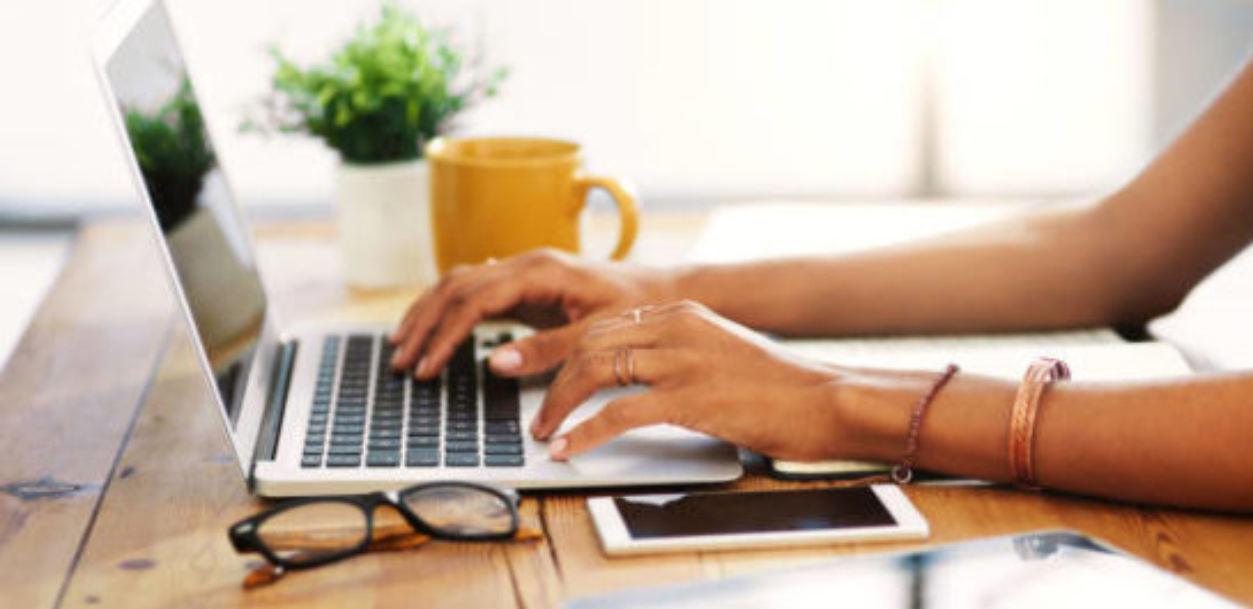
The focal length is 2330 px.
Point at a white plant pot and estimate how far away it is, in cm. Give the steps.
Pixel: (385, 224)
Opposite edges: (380, 166), (391, 286)
Size in pixels = √((391 - 380)² + (286 - 166)²) = 121 px
Physical size ≈ 7.4 cm
Distance from the camera = focal length × physical size / size in pixels = 2330 × 7.4 / 121 = 142.5 cm
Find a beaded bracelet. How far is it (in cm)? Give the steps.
Pixel: (1028, 417)
Opposite edges: (1015, 481), (1044, 359)
Size in pixels = √((1044 - 1015)² + (481 - 359)²) = 125 px
Physical size ≈ 5.7 cm
Distance from the camera = focal length × physical size / size in pixels = 2330 × 5.7 / 125 = 106.2 cm
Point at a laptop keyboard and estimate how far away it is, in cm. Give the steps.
Pixel: (408, 412)
Opposite edges: (313, 403), (518, 424)
Size in pixels = √((518 - 313)² + (424 - 403)²) = 206 px
Physical size ≈ 10.1 cm
Distance from the camera = focal length × physical size / size in pixels = 2330 × 10.1 / 206 = 114.2 cm
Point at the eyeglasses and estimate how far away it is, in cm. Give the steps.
Pixel: (359, 532)
Opposite edges: (233, 543), (516, 506)
Size in pixels = √((516 - 233)² + (543 - 506)²) = 285 px
Physical size ≈ 12.3 cm
Distance from the camera = focal length × physical size / size in pixels = 2330 × 12.3 / 285 = 100.6 cm
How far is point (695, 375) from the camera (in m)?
1.089
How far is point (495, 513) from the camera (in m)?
1.015
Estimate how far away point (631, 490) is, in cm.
106.8
